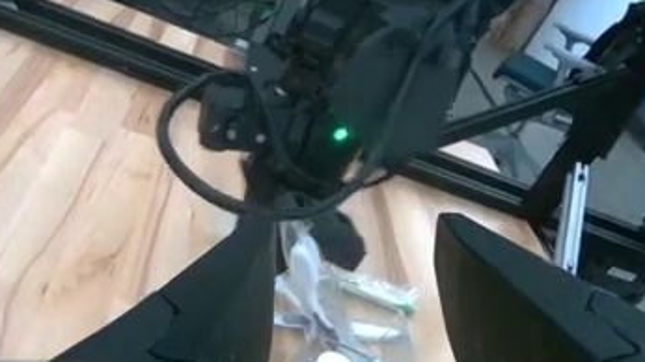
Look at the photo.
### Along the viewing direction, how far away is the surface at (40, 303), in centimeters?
39.9 centimeters

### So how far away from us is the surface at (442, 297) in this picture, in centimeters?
10.4 centimeters

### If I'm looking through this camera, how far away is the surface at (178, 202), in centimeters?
54.0 centimeters

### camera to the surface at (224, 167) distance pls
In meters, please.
0.617 meters

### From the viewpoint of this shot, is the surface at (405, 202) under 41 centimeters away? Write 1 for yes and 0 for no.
0

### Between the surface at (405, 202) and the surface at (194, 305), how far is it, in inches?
26.2 inches

